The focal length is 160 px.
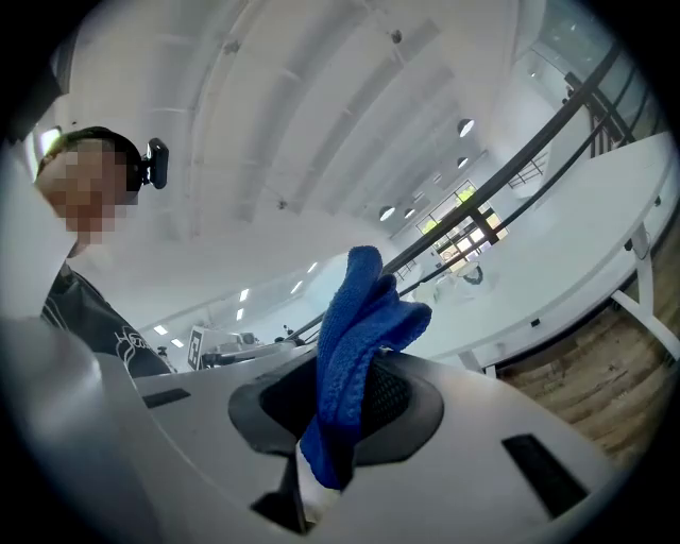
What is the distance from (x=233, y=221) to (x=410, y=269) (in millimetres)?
6955

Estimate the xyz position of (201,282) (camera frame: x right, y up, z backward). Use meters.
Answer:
(-2.687, -0.240, -2.567)

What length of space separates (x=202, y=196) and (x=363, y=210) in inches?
200.86

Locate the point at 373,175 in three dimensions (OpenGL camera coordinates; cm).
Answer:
(108.7, 297.8, -460.6)

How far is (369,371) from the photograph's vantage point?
0.082 meters

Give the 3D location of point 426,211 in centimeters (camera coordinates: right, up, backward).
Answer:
(393.7, 260.8, -648.6)

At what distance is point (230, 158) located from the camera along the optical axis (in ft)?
6.631

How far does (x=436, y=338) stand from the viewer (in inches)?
16.94

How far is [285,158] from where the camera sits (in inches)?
109.99

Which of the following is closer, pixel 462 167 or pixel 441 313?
pixel 441 313

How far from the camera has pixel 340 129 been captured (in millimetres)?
2936

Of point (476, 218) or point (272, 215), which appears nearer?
point (476, 218)

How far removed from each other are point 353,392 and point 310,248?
459.7 centimetres

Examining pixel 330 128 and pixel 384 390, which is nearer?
pixel 384 390

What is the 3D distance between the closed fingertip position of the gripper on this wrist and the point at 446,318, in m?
0.537

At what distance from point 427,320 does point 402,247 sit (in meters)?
7.683

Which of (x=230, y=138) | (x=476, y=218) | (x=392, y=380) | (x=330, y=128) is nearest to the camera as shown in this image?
(x=392, y=380)

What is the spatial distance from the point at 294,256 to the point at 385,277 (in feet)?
13.945

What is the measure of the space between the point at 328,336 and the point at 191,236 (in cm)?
376.2

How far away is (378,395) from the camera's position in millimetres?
76

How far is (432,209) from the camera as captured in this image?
6.272 meters

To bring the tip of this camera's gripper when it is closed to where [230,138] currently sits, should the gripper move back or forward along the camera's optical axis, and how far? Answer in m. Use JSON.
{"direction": "forward", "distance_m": 1.631}

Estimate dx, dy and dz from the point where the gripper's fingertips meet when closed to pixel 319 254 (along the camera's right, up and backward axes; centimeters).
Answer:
(-58.2, 50.9, -461.7)

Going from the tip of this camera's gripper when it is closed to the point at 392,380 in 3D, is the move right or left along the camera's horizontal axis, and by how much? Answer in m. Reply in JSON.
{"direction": "right", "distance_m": 0.034}

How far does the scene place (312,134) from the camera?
2694mm

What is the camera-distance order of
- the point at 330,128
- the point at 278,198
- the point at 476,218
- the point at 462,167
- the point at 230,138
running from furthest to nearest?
the point at 462,167
the point at 278,198
the point at 330,128
the point at 230,138
the point at 476,218

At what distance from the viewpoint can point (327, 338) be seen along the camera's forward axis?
8.6 centimetres
